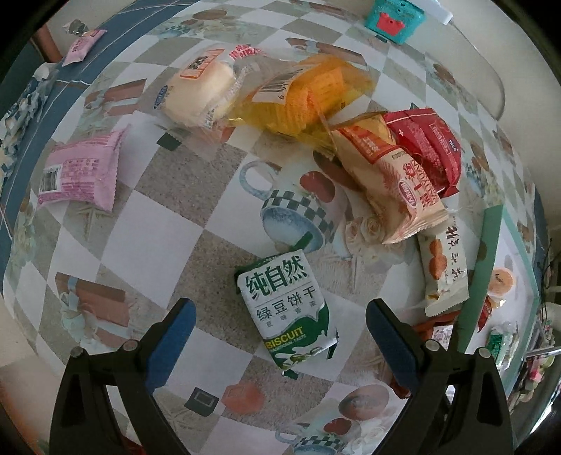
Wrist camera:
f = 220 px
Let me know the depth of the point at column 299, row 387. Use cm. about 13.0 cm
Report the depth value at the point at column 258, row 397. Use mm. about 125 mm
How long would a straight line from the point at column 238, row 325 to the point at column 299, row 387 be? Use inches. about 2.6 in
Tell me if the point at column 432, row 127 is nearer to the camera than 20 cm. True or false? true
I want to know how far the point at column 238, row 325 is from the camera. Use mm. about 130 mm
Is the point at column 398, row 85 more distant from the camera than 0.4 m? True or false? false
